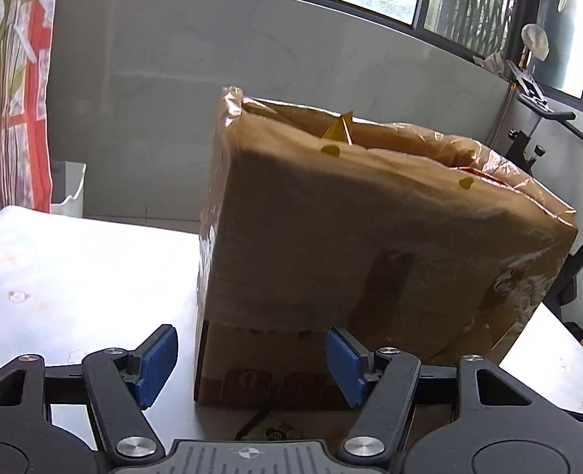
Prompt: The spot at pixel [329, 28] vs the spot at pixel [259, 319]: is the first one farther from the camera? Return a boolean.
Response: True

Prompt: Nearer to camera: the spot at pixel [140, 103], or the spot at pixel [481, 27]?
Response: The spot at pixel [140, 103]

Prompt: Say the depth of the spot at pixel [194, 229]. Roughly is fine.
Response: 1.6 m

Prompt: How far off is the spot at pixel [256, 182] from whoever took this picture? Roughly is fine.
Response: 0.2 m

